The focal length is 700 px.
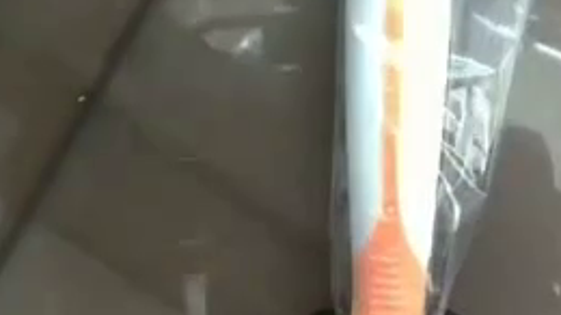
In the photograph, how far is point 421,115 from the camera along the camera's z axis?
96 millimetres

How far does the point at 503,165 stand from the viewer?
10.4cm

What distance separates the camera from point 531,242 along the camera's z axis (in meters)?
0.105

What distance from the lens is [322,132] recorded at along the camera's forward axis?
0.106m

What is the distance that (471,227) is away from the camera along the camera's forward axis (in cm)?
10.5

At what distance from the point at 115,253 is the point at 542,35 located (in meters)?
0.072

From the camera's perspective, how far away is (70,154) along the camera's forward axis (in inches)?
4.29

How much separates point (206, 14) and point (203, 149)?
2.0cm

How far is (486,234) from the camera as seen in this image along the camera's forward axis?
0.106m

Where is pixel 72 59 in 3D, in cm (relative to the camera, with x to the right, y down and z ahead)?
(-3.0, -1.4, 10.7)

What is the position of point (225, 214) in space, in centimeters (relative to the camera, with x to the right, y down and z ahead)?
(-0.8, 0.9, 10.8)

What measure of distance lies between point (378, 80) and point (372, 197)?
1.6 centimetres

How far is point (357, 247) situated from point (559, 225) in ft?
0.110

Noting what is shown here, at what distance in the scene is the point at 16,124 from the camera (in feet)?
0.357

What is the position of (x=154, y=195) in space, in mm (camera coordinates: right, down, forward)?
(-19, 6, 109)

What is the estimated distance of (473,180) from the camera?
0.104 meters
